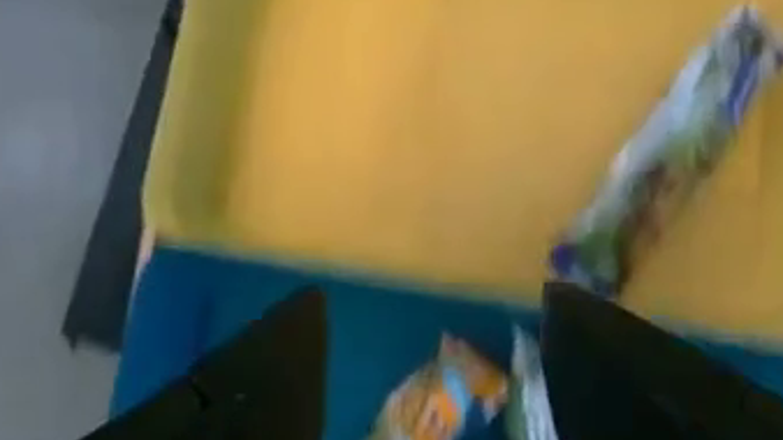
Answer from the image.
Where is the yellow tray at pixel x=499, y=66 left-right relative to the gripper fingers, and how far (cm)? 6.2cm right
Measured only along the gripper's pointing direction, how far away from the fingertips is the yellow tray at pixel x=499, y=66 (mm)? about 253mm
